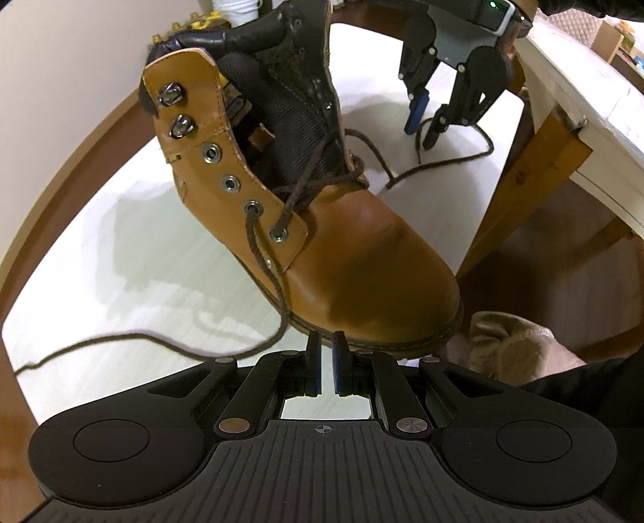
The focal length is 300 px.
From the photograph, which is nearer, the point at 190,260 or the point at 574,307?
the point at 190,260

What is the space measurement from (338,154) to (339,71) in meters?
0.307

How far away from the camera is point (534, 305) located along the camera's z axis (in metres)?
0.938

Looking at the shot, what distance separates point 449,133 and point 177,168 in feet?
1.083

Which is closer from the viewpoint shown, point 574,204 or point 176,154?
point 176,154

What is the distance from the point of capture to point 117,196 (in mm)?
291

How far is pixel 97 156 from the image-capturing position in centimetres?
120.0

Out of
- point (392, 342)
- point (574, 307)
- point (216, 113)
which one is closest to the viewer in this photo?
point (216, 113)

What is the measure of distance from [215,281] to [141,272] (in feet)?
0.266

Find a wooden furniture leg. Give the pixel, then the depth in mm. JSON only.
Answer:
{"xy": [523, 181], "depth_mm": 486}

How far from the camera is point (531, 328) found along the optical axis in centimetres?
49.9

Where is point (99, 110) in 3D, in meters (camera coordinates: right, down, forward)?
(-1.248, -0.867, 1.171)

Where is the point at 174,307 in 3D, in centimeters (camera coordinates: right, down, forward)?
(-13.3, 3.8, 24.6)

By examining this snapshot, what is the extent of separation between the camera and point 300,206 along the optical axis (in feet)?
0.590

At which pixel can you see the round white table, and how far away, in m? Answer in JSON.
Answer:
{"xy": [120, 262], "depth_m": 0.261}

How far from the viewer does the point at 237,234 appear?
18.7 centimetres

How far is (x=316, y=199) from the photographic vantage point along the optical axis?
184 mm

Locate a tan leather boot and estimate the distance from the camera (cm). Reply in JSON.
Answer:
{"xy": [362, 257], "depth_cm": 18.9}

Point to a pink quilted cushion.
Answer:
[567,27]

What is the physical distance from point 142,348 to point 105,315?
0.059 meters

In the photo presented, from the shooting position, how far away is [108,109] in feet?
4.028
